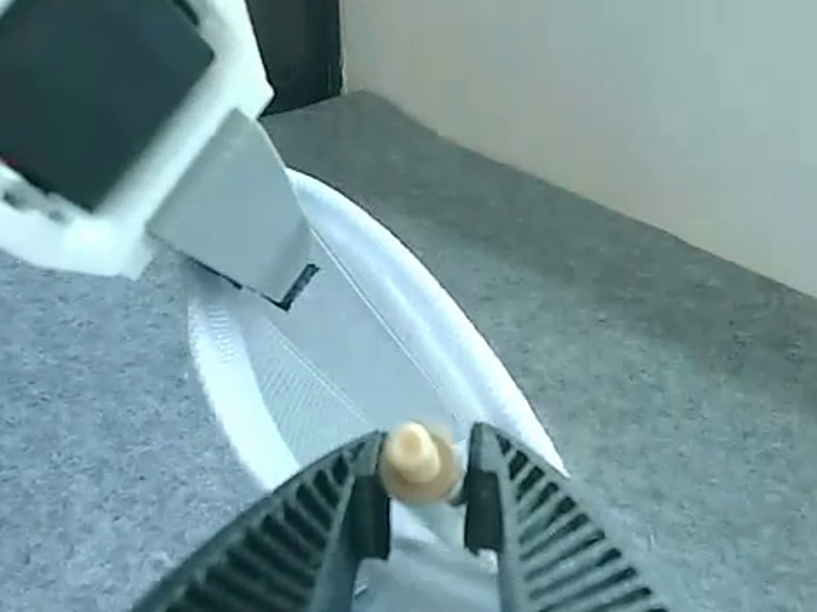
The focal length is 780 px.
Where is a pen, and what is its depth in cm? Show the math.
Position in the image: (416, 459)
Edge pixels: (421, 425), (421, 506)
Apparent size = 506 - 425 = 81 px
Real size ~ 1.2 cm
Depth = focal length * real size / apparent size = 780 * 1.2 / 81 = 11.6 cm
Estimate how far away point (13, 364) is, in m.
0.409
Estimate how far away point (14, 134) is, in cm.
10.3
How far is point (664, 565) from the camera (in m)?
0.315
